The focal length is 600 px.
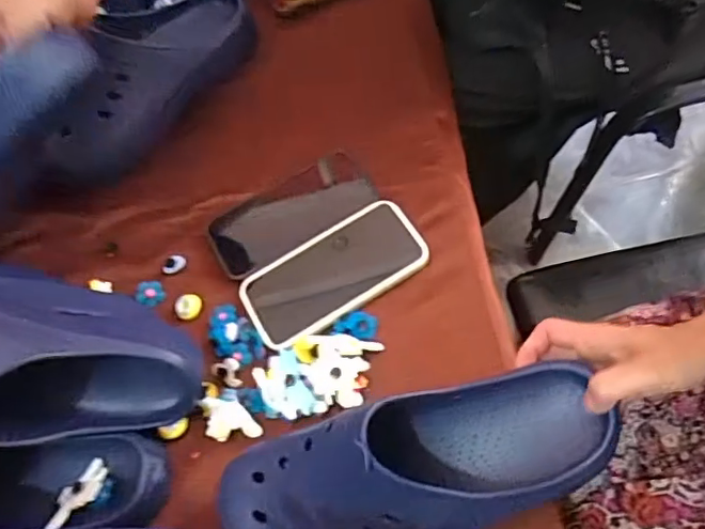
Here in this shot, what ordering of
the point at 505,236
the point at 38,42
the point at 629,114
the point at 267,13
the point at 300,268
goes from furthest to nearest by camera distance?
1. the point at 505,236
2. the point at 629,114
3. the point at 267,13
4. the point at 300,268
5. the point at 38,42

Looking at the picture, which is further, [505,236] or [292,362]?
[505,236]

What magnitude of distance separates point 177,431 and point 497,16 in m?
0.61

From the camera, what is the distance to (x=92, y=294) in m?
0.53

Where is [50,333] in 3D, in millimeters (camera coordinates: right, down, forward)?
(-216, 51, 460)

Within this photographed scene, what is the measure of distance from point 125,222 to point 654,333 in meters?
0.53

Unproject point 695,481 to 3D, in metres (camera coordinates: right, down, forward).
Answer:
(0.260, 0.164, 0.419)

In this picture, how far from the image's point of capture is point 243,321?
0.56 m

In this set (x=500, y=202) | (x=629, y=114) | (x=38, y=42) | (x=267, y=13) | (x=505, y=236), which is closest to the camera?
(x=38, y=42)

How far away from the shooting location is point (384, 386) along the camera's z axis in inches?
19.82

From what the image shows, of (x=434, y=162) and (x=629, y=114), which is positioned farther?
(x=629, y=114)

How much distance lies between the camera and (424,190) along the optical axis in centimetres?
59.8

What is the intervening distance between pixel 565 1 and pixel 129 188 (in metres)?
0.57

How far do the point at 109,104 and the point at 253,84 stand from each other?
15.2 cm

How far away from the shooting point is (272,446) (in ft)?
1.47

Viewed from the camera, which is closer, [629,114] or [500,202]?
[629,114]

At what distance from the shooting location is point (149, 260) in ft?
2.06

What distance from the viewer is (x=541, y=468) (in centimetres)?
39.5

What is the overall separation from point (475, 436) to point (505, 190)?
0.66 metres

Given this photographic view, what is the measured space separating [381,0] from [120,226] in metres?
0.39

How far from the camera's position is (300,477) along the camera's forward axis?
41.7cm

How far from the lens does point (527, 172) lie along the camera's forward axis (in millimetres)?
967

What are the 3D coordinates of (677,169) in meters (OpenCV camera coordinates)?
(0.756, -0.222, 1.318)
